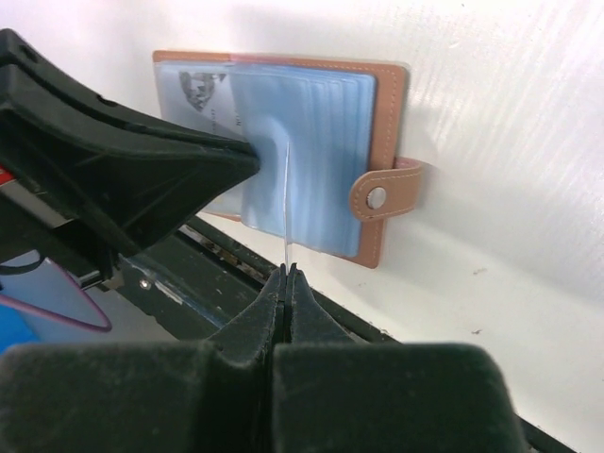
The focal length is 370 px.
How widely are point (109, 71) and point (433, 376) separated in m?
0.306

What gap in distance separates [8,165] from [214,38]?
0.129 meters

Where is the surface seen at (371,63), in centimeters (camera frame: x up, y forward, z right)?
(7.3, 16.4, 3.0)

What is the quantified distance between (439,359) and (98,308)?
48.1cm

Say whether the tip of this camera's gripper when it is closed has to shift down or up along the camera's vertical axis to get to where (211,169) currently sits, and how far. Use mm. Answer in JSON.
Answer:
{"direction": "up", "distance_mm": 51}

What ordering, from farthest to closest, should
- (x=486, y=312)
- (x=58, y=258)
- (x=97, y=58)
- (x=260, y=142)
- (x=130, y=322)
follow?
(x=130, y=322), (x=97, y=58), (x=260, y=142), (x=486, y=312), (x=58, y=258)

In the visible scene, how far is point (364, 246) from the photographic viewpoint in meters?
0.203

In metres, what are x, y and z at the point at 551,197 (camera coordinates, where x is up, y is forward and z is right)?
(0.012, 0.148, 0.100)

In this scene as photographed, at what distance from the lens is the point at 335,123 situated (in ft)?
0.579

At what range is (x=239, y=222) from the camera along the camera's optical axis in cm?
25.5

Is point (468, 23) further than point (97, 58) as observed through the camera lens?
No

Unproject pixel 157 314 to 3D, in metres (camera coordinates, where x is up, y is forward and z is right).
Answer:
(-0.087, 0.372, -0.149)

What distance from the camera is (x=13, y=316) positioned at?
652mm

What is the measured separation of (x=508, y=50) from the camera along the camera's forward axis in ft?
0.448

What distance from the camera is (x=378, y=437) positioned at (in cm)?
2.9

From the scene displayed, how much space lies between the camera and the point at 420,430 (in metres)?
0.029

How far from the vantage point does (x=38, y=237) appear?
14.6 cm

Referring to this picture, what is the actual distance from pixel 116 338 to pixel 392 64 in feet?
1.484

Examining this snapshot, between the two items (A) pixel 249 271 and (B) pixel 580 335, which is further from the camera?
(A) pixel 249 271

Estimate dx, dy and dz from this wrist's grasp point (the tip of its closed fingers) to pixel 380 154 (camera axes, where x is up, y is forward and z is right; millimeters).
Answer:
(54, 24, 42)

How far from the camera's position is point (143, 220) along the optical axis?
190 millimetres

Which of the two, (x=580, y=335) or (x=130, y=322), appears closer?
(x=580, y=335)

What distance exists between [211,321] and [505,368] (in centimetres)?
22.7

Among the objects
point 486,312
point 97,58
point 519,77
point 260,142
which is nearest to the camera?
point 519,77

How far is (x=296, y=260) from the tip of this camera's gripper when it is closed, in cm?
9.2

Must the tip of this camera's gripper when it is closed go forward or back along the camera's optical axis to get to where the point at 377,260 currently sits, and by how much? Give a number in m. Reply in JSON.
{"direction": "forward", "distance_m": 0.053}

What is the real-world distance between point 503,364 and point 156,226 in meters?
0.197
